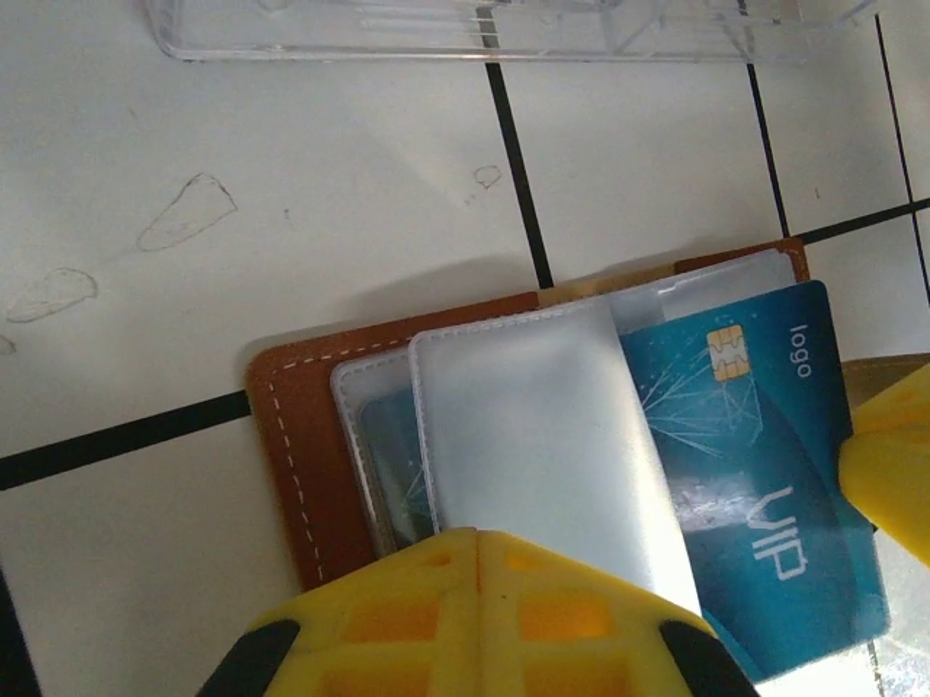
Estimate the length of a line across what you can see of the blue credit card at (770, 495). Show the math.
Real size ≈ 8.4 cm
Endpoints: (721, 305), (813, 659)
Size in the image = √((813 - 721)² + (659 - 305)²) = 366 px
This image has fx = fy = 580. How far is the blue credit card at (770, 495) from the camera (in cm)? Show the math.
Depth = focal length × real size / size in the image = 580 × 8.4 / 366 = 13.3 cm
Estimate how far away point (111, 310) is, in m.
0.078
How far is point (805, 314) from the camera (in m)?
0.124
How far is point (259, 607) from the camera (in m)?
0.086
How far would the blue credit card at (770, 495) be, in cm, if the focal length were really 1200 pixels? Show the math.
Depth = focal length × real size / size in the image = 1200 × 8.4 / 366 = 27.5 cm
